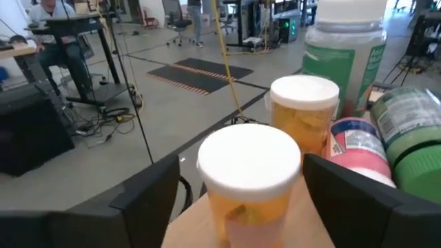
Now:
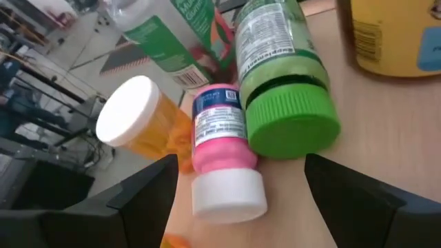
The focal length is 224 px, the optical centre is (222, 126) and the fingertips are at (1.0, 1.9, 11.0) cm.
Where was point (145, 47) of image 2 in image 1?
[318, 65]
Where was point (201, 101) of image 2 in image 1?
[353, 124]
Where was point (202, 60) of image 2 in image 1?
[348, 101]
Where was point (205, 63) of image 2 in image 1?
[348, 105]
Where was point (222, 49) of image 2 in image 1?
[364, 104]
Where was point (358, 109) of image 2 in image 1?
out of view
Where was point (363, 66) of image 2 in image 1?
out of view
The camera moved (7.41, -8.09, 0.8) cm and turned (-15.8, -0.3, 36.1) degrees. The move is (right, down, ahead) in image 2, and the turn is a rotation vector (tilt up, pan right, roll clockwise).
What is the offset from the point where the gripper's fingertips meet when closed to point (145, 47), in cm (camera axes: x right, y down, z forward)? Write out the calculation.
Match in image 1: (318, 65)
Lens distortion: small
Corrected for the turn = (318, 65) rotated by (15.8, 0.3, -36.1) degrees = (251, -61)
Shift in y = -61 − 47 = -108 px
Pixels from centre = -61 − 126 = -187 px
Depth = (focal length × move down − pixels from centre × move ahead) / shift = (224 × (-8.09) − (-187) × 0.8) / (-108) = (-1812.16 − (-149.6)) / (-108) = -1662.56 / (-108) = 15.4 cm
Right of the camera = (x − centre x) × depth / focal length = (145 − 222) × 15.4 / 224 = -5.3 cm
Down from the camera = (y − centre y) × depth / focal length = (47 − 126) × 15.4 / 224 = -5.4 cm
From the fingertips = (right, down, depth) − fingertips = (-5.3, -5.4, 15.4) − (1.0, 1.9, 11.0) = (-6.3, -7.3, 4.4) cm
Is that point where the fingertips would close? no
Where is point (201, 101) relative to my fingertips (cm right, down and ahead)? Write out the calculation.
Match in image 1: (353, 124)
Lens distortion: small
Corrected for the turn = (353, 124) rotated by (15.8, 0.3, -36.1) degrees = (318, -22)
Shift in y = -22 − 101 = -123 px
Pixels from centre = -22 − 126 = -148 px
Depth = (focal length × move down − pixels from centre × move ahead) / shift = (224 × (-8.09) − (-148) × 0.8) / (-123) = (-1812.16 − (-118.4)) / (-123) = -1693.76 / (-123) = 13.8 cm
Right of the camera = (x − centre x) × depth / focal length = (201 − 222) × 13.8 / 224 = -1.3 cm
Down from the camera = (y − centre y) × depth / focal length = (101 − 126) × 13.8 / 224 = -1.5 cm
From the fingertips = (right, down, depth) − fingertips = (-1.3, -1.5, 13.8) − (1.0, 1.9, 11.0) = (-2.3, -3.4, 2.8) cm
Is that point where the fingertips would close? no
